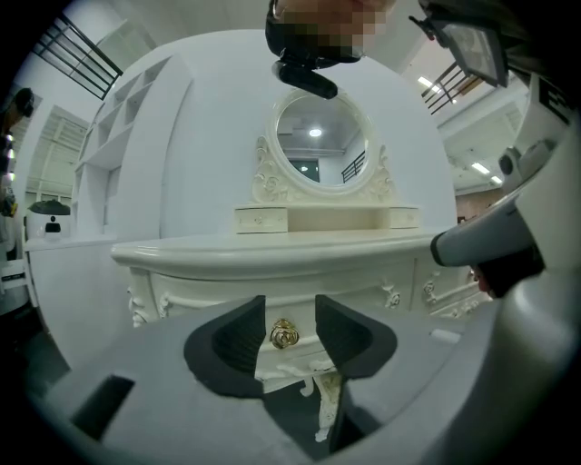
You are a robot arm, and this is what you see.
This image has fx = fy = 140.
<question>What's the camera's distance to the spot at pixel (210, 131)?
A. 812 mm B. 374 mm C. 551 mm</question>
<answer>C</answer>
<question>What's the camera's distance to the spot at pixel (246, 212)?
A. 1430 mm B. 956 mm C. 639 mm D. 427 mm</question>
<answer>D</answer>
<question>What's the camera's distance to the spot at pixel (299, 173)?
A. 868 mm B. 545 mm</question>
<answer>B</answer>
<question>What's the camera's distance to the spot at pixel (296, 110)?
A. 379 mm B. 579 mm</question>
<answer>B</answer>
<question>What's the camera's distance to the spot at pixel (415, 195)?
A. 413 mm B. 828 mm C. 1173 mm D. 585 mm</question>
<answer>D</answer>
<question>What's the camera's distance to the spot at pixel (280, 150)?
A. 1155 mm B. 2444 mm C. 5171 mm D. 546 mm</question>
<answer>D</answer>
